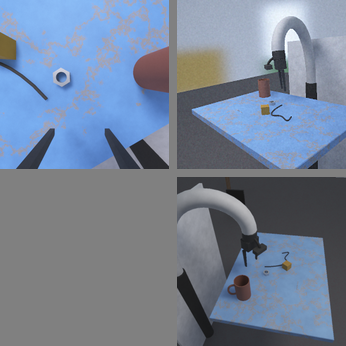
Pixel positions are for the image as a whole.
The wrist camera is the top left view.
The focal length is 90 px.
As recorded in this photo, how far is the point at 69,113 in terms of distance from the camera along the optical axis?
195 mm

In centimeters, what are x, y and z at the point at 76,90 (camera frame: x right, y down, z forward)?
(-1.7, 1.3, 19.2)

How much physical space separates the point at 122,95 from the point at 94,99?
0.06 metres

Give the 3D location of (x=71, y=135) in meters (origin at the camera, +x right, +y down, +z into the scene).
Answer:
(-0.030, 0.114, 0.199)

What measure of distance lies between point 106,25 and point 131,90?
14.4 centimetres

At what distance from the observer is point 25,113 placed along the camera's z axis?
0.20 meters

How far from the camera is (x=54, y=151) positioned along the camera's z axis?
201 mm

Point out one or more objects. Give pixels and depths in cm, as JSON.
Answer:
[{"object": "nut", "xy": [57, 74], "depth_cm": 17.7}]

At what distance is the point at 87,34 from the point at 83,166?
0.29 metres

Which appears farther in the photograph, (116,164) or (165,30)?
(116,164)

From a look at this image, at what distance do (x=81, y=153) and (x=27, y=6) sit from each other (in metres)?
0.33

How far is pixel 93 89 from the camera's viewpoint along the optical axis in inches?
7.55

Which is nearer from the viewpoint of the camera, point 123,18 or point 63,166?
point 123,18

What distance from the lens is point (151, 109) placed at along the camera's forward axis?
7.71 inches

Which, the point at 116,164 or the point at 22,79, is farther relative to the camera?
the point at 116,164

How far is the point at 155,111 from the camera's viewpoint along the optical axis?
0.644 feet

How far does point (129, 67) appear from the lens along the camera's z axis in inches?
7.44

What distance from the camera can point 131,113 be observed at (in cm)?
19.6
